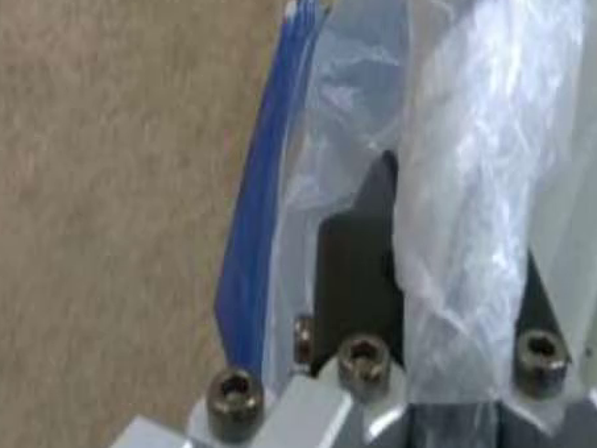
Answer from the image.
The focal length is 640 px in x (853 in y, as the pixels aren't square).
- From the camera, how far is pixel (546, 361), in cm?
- 9.8 cm
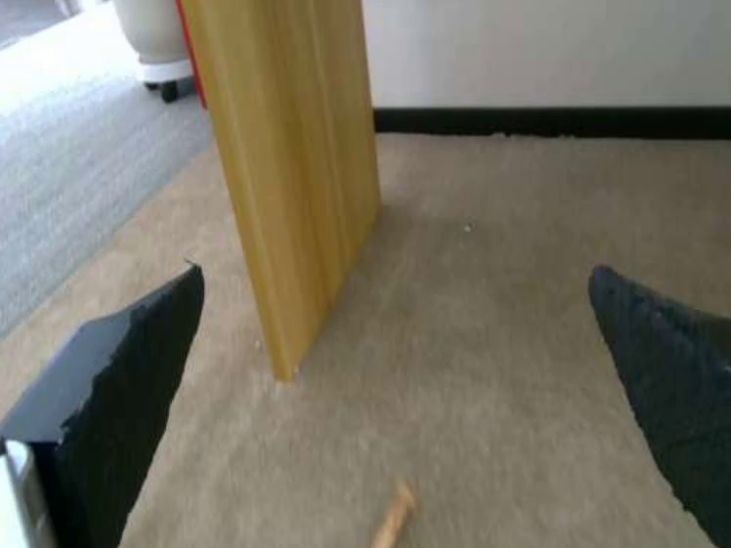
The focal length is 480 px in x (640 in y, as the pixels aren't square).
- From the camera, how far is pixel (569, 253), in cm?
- 74.1 cm
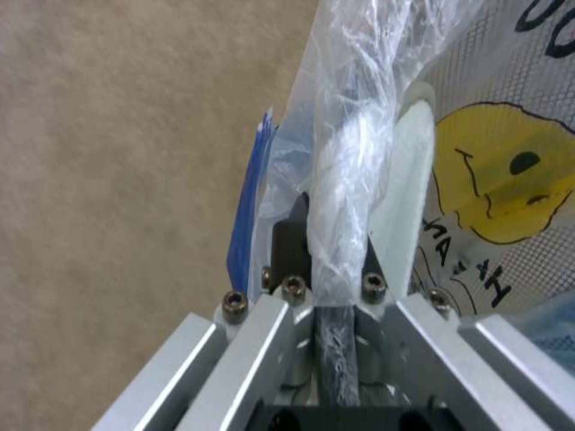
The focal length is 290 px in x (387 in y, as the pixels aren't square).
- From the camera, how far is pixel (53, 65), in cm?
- 45.0 cm
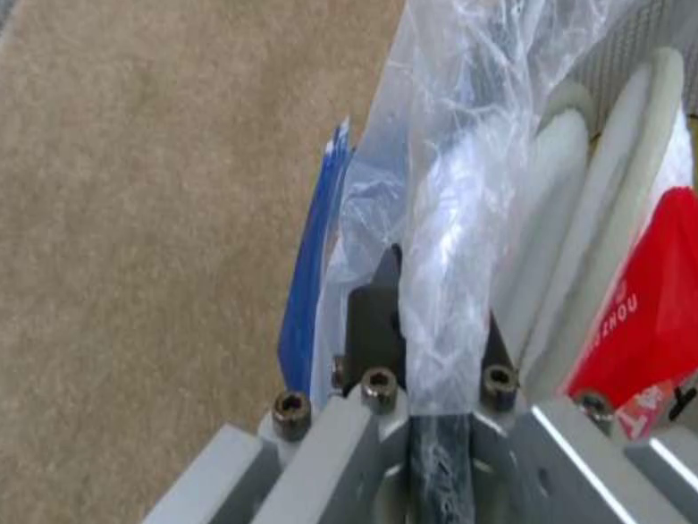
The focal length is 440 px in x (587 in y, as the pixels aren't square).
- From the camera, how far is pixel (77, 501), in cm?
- 34.6 cm
